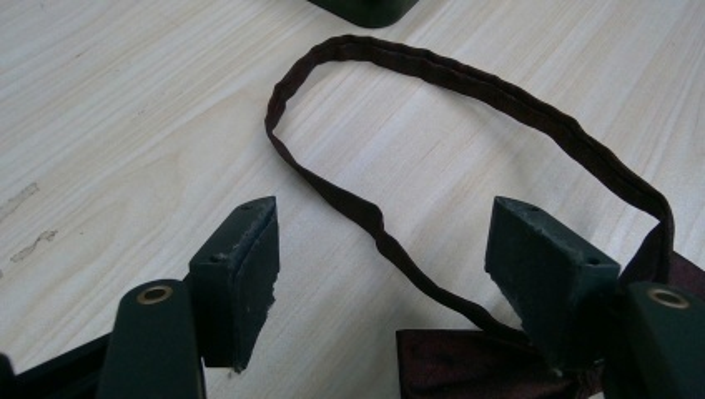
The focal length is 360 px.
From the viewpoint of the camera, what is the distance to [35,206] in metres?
0.154

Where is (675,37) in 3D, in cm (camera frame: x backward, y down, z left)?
(-18.9, -8.6, -17.0)

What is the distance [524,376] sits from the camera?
0.094m

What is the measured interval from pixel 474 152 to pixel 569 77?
6.9 centimetres

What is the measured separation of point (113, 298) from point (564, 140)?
0.196 metres

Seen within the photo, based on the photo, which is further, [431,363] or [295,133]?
[295,133]

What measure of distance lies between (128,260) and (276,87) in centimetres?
9.8

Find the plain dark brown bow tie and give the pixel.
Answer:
[559,125]

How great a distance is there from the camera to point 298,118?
0.170 m

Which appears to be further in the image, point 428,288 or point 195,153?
point 195,153

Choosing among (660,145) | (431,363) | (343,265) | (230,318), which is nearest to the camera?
(230,318)

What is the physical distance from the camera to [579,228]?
146 millimetres

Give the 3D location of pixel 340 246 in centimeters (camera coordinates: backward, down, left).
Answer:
(-14.4, 1.9, 0.5)

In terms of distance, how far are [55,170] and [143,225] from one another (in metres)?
0.054

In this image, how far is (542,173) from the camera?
0.157m

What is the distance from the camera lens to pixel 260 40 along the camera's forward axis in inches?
7.59

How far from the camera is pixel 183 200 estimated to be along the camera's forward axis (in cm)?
15.4

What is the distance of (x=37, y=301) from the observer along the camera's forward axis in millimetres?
137
